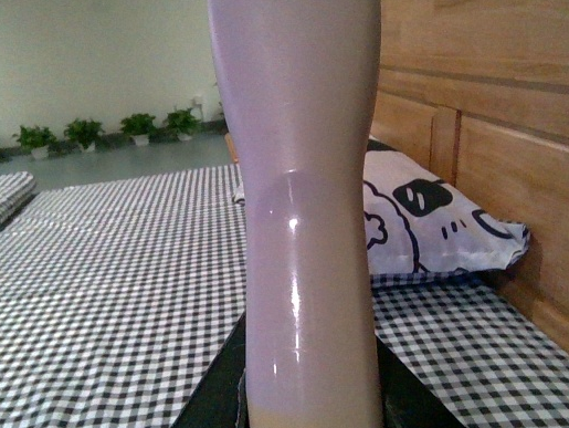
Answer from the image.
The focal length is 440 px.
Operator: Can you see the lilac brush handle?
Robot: yes
